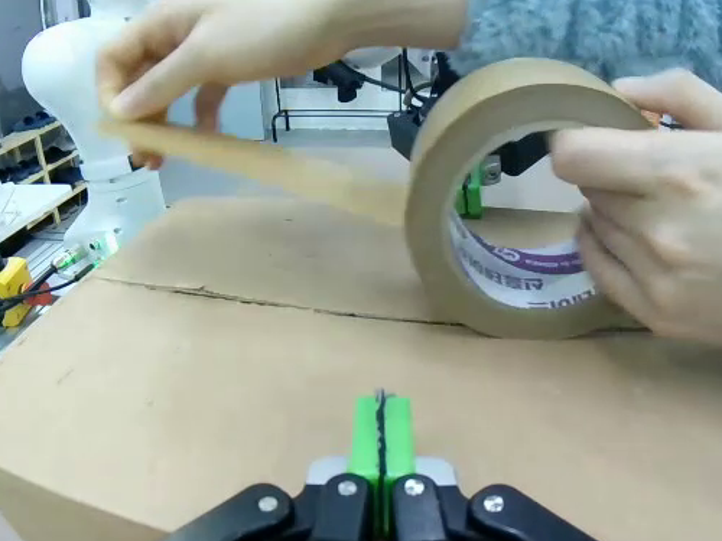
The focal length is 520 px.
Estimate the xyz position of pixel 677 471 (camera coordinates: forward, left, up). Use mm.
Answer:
(144, -109, -68)

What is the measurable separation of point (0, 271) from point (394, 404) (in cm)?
73.3

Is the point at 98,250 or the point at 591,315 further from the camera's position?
the point at 98,250

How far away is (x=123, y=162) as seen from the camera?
64.2 cm

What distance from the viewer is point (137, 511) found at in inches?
5.51

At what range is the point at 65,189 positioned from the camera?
0.970 metres

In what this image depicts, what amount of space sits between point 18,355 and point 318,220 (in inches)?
7.56

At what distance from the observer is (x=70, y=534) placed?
0.532 feet

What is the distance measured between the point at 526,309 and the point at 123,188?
0.618 meters

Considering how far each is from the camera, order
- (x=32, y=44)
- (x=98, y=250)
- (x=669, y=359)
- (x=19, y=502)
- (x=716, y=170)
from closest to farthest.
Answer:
(x=716, y=170) → (x=19, y=502) → (x=669, y=359) → (x=32, y=44) → (x=98, y=250)

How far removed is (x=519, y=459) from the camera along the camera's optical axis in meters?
0.158

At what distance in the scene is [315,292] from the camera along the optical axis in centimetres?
24.9

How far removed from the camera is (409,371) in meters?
0.198

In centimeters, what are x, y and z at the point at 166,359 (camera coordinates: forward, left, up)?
(20.6, 8.2, -3.8)

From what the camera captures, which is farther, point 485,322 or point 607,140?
point 485,322

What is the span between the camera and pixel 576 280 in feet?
0.726

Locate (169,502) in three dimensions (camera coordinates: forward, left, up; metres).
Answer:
(0.145, 0.061, -0.074)

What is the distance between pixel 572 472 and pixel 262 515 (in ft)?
0.353

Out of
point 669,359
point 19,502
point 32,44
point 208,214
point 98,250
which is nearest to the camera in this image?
point 19,502

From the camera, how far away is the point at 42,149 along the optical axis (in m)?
2.809

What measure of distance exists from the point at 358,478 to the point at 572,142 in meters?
0.126

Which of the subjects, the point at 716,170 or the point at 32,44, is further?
the point at 32,44

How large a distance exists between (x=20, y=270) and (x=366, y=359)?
26.46 inches
